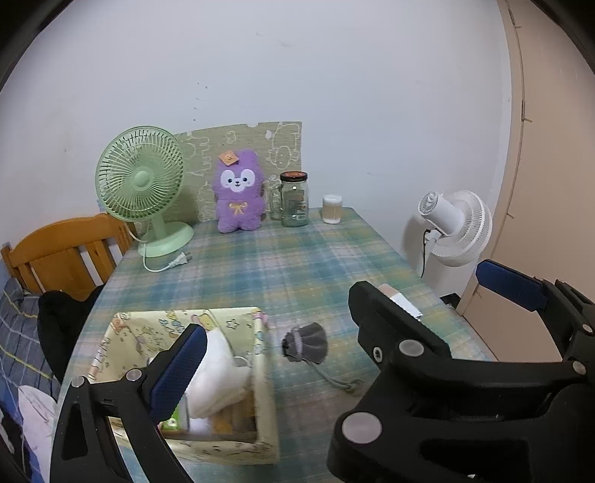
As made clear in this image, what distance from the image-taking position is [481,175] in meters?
0.818

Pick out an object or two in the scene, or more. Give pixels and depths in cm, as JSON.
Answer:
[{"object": "fabric basket", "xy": [261, 373], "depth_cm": 17.1}]

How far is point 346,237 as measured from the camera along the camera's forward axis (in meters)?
0.576

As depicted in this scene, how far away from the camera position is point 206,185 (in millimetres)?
631

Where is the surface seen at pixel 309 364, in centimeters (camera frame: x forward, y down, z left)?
(27.4, 16.0, -1.5)

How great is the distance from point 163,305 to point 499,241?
1403 mm

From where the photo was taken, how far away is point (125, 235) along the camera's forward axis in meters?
0.584

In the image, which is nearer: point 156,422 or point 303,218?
point 156,422

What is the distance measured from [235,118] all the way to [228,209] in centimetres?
25.9

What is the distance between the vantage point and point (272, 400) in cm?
15.9

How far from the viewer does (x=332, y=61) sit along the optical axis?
523 mm

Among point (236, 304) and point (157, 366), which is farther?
point (236, 304)

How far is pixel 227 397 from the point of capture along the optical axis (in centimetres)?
16.5

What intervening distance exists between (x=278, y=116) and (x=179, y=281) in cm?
49.4

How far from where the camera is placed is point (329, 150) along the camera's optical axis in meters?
0.662

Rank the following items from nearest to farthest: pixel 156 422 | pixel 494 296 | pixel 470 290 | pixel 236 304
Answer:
1. pixel 156 422
2. pixel 236 304
3. pixel 494 296
4. pixel 470 290

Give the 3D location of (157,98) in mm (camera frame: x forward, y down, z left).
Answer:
(468, -406, 387)

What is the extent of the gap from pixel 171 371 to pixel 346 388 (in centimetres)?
23.9
